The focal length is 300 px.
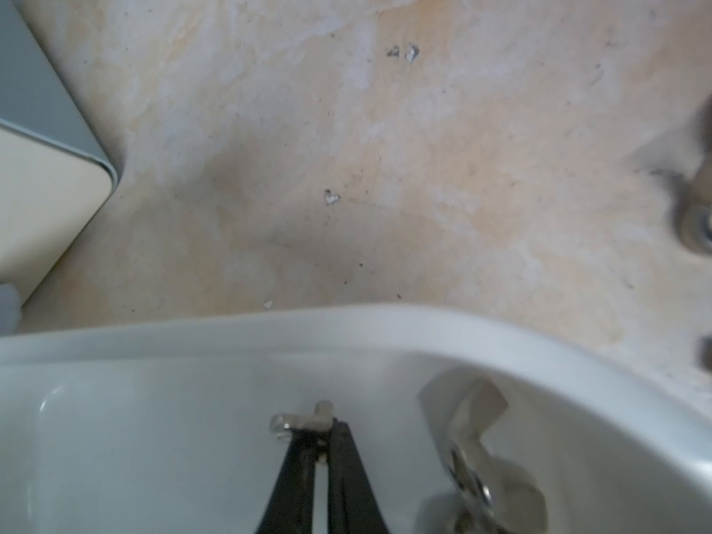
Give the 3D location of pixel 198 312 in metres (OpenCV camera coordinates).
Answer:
(-0.068, 0.018, 0.122)

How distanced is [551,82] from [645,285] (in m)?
0.061

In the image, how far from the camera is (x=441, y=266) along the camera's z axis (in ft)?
0.334

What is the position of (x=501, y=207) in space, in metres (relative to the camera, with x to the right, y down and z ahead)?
(0.045, -0.018, 0.099)

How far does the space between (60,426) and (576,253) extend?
224mm

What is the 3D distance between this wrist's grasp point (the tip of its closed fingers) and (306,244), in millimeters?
62

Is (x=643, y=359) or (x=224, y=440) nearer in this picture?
(x=643, y=359)

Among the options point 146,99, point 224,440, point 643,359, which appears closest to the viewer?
point 643,359

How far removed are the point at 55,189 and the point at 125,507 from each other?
0.428ft

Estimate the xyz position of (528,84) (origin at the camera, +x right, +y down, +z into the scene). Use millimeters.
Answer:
(53, -53, 98)

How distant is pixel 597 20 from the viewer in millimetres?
95

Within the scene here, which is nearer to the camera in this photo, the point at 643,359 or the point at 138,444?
the point at 643,359

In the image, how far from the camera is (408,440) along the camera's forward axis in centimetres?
9.7

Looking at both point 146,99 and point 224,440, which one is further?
point 146,99

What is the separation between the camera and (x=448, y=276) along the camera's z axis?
0.332ft

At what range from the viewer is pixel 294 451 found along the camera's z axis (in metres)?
0.078

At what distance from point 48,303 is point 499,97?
22.2 cm

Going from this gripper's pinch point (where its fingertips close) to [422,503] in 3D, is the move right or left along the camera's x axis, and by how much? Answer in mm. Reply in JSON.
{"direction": "right", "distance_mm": 29}

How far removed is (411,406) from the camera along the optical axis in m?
0.098

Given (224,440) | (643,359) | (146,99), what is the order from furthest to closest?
(146,99)
(224,440)
(643,359)

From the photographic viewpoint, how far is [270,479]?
10.7 centimetres

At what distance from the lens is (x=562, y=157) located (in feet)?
0.314

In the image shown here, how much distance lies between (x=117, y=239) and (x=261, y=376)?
0.097 m

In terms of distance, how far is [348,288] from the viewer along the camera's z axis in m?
0.108

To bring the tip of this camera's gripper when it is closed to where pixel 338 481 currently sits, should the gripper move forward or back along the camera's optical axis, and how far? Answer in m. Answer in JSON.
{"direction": "back", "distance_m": 0.025}

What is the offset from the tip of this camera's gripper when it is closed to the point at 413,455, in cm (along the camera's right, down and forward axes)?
(2.6, 0.5, 0.1)

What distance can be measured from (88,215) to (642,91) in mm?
211
